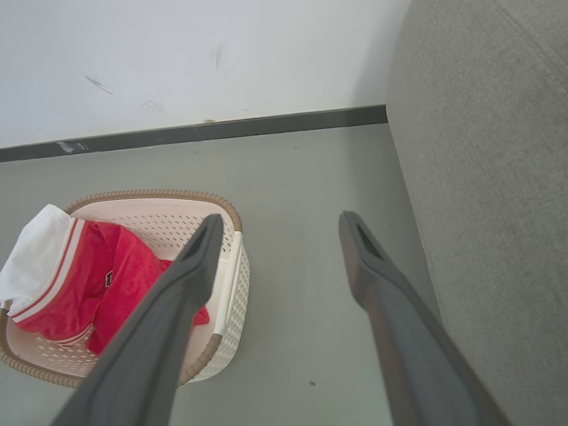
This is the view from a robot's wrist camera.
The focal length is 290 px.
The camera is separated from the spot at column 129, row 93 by 56.0 centimeters.
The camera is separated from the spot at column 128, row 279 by 41.6 centimeters.
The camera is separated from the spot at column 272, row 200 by 54.7 centimeters.
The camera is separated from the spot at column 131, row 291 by 41.1 centimeters.
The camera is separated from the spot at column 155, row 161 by 64.7 centimeters.
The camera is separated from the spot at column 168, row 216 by 42.1 centimeters.
